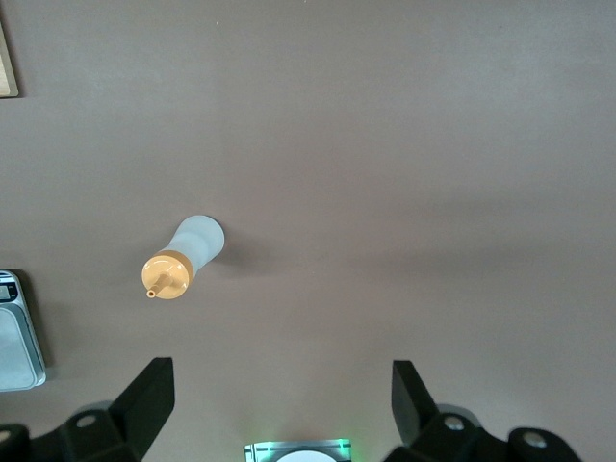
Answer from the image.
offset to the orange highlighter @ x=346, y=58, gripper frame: Not found
axial distance tip to the bottle: 10.8 in
